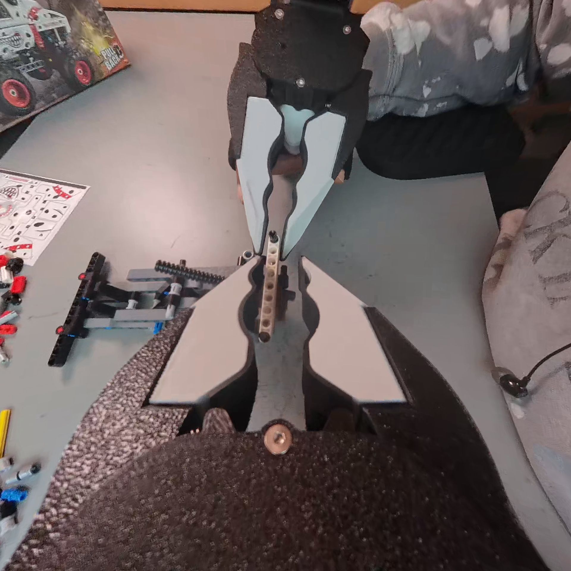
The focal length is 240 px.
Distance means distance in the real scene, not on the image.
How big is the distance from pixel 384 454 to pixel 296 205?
144mm

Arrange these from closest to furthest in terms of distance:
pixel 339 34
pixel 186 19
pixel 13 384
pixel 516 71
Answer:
pixel 339 34
pixel 13 384
pixel 516 71
pixel 186 19

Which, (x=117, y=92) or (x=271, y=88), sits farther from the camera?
(x=117, y=92)

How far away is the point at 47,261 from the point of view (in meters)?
0.24

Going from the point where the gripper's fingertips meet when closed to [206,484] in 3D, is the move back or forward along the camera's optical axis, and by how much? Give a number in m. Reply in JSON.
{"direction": "back", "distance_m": 0.108}

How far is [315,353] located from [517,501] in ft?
0.66

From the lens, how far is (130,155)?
29.8cm

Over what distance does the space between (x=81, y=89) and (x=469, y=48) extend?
19.32 inches

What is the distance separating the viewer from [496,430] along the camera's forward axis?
17.2cm

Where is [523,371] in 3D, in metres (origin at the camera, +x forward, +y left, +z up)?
(0.172, -0.171, -0.062)

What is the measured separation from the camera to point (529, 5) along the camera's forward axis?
0.22 meters

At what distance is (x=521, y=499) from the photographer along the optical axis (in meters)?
0.16

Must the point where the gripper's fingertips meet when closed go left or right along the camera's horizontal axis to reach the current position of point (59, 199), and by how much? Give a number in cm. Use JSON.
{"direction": "left", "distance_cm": 25.7}

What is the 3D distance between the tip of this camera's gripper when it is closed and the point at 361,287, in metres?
0.10

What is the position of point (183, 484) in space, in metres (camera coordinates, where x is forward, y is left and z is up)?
(0.045, 0.019, -0.037)

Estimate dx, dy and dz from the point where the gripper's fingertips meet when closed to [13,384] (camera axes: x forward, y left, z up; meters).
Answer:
(0.041, 0.221, -0.094)

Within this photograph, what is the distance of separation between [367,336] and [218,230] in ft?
0.68

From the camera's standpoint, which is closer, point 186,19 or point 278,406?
point 278,406

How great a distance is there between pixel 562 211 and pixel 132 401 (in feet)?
0.89

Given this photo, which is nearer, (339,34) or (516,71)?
(339,34)

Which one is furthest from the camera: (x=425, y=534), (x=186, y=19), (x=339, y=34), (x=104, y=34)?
(x=186, y=19)

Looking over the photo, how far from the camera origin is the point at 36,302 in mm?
222

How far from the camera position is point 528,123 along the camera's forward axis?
29.5cm

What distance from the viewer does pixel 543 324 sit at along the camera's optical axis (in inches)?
6.50

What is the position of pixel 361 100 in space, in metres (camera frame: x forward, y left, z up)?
(0.157, -0.050, 0.121)

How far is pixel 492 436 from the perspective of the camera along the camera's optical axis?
17.1 centimetres

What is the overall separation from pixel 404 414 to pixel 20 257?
35.3cm
